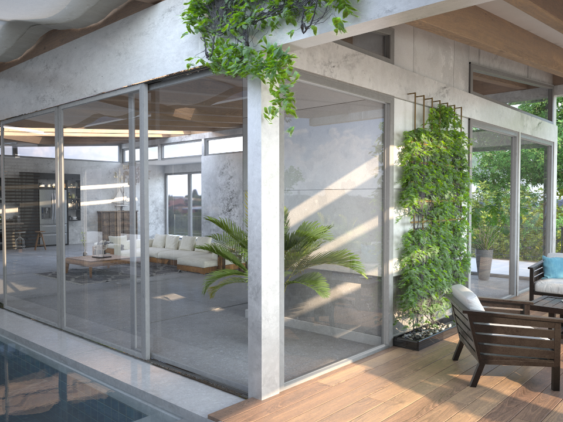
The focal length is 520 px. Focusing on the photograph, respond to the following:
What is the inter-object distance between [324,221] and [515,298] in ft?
16.4

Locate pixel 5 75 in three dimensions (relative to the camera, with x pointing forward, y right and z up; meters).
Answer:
(7.32, -3.89, 1.92)

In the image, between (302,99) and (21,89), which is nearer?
(302,99)

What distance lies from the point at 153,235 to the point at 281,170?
1.68m

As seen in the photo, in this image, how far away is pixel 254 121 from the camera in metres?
4.04

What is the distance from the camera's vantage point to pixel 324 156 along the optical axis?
15.4ft

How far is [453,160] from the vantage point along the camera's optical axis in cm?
634

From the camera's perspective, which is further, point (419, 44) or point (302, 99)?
point (419, 44)

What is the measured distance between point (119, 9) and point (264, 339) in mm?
3658

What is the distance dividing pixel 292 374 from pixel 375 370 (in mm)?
848

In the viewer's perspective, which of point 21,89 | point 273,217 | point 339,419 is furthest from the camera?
point 21,89

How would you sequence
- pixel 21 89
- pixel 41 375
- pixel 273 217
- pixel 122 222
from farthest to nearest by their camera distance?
pixel 21 89 > pixel 122 222 > pixel 41 375 > pixel 273 217

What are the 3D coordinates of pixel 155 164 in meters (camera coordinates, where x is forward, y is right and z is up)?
(5.10, -1.23, 0.45)

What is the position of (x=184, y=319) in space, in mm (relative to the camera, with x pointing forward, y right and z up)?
(4832, -906, -1015)

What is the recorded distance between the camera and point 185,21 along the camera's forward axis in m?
4.33

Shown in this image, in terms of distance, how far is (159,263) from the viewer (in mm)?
5085

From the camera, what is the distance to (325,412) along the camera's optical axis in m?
3.81

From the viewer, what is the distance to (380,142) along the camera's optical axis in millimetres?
5393

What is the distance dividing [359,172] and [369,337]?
168 centimetres

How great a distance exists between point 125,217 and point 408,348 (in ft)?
10.6

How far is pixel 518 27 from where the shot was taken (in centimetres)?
682

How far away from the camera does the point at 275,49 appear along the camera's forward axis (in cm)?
369

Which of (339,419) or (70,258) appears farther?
(70,258)
